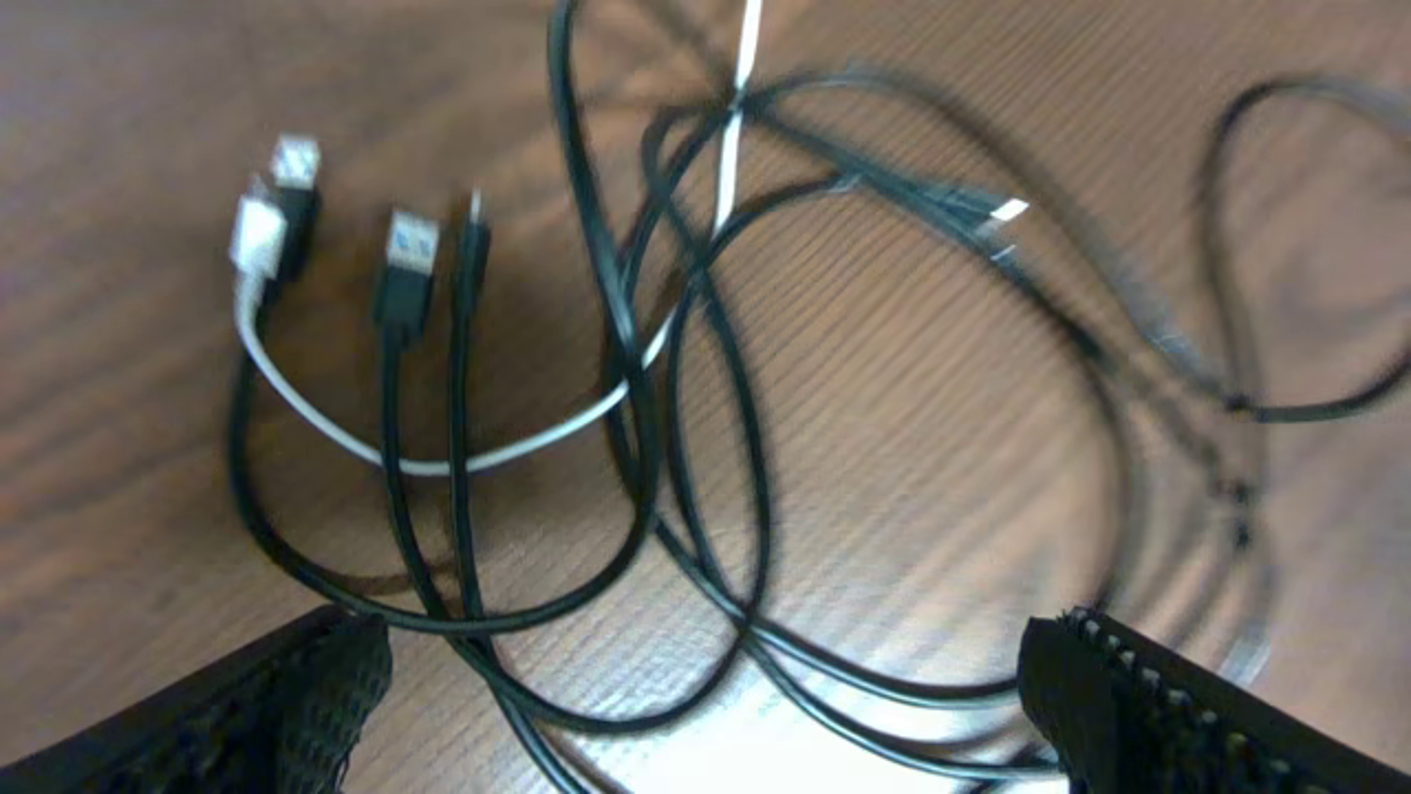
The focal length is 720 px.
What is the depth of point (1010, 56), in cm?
28.1
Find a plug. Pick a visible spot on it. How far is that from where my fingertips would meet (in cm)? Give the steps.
Where the fingertips would meet: at (702, 652), depth ≈ 9.5 cm
Plug: at (404, 290), depth ≈ 19.8 cm
Ahead = object depth − fingertip depth = 19.8 − 9.5 = 10.3 cm
Right of the fingertips ≈ -8.4 cm
Down from the fingertips ≈ -6.4 cm
Total distance = √(ahead² + right² + down²) = √(10.3² + (-8.4)² + (-6.4)²) = 14.8 cm
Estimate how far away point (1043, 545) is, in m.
0.240
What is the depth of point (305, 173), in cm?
21.7
